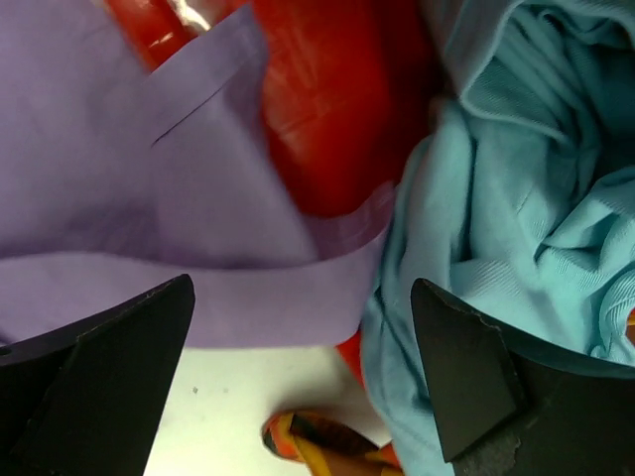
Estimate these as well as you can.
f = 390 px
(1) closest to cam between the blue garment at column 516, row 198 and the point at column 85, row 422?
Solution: Pretty sure it's the point at column 85, row 422.
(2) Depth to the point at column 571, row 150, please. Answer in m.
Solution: About 0.202 m.
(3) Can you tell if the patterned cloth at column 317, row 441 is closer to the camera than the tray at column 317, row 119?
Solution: No.
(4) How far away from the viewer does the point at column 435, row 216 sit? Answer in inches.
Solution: The depth is 6.5 in.
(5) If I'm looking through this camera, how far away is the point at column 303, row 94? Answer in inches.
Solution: Roughly 8.3 in from the viewpoint.
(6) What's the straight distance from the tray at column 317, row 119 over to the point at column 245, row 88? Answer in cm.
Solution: I'd say 4.7 cm.
